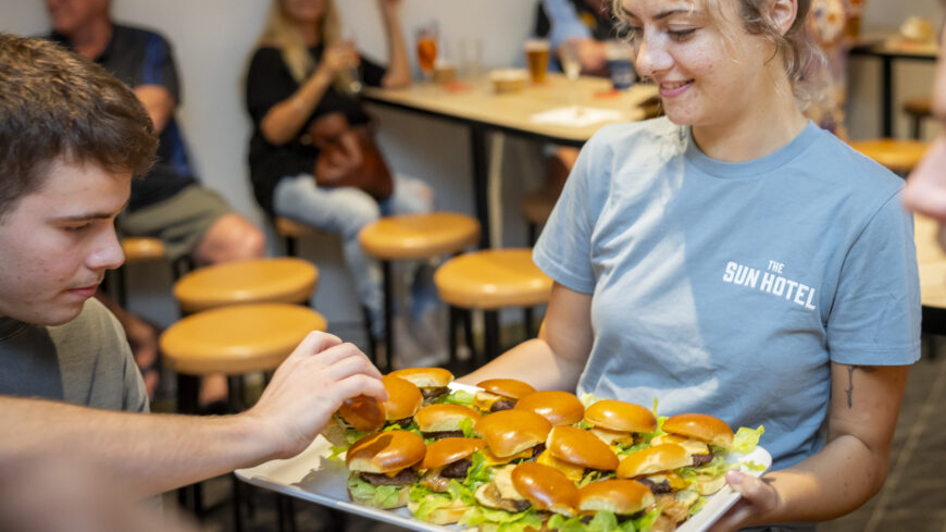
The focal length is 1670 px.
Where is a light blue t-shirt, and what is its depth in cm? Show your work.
Pixel: (734, 274)
Opposite edges: (544, 232), (918, 318)
Span in pixels = √((918 - 544)² + (318 - 232)²) = 384 px
Actual span ≈ 40.5 cm
Distance = focal length × actual span / span in pixels = 1670 × 40.5 / 384 = 176.1 cm
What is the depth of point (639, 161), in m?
1.867
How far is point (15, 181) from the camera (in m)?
1.489
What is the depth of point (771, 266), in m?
1.737
